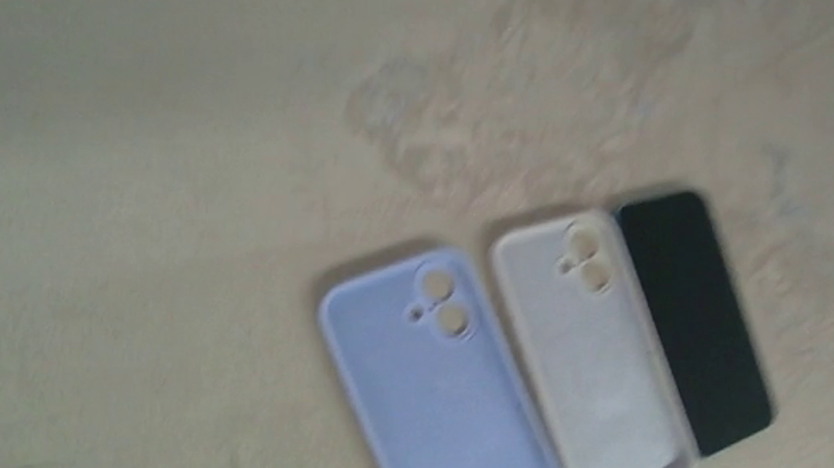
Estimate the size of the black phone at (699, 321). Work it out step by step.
True size ≈ 14.5 cm
Endpoints: (657, 198), (741, 440)
Size in the image = √((741 − 657)² + (440 − 198)²) = 256 px
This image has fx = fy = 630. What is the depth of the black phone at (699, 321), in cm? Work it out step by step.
Depth = focal length × true size / size in the image = 630 × 14.5 / 256 = 35.7 cm
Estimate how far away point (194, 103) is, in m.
0.275
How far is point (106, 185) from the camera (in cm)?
25.4
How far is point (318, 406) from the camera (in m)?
0.271
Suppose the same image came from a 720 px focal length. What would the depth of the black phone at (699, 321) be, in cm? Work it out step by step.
Depth = focal length × true size / size in the image = 720 × 14.5 / 256 = 40.8 cm
